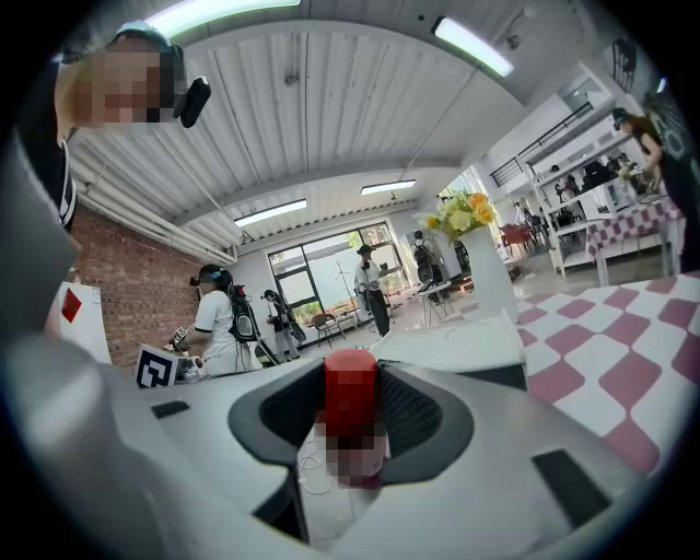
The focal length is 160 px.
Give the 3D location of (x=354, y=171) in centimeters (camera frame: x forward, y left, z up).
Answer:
(246.3, -7.0, 172.6)

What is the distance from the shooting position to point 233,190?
202.3cm

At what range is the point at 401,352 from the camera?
26.4cm

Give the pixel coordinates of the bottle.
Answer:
(350, 404)

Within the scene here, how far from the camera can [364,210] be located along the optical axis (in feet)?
14.708

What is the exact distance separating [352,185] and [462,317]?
3.357 meters

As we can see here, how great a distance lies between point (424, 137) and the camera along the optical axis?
7.038 feet

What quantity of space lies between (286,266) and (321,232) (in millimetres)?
1284

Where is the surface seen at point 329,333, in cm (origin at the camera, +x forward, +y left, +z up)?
(377.3, 49.5, -135.9)

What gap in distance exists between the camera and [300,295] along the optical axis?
4102 millimetres

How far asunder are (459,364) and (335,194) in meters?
3.611

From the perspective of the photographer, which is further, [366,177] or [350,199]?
[350,199]

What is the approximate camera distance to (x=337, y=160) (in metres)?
2.294

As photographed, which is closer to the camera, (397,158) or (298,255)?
(397,158)

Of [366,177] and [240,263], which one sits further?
[240,263]

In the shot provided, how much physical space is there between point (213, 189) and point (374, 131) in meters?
2.439

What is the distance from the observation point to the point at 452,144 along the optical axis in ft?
8.057

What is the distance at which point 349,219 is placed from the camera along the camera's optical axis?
14.324 feet
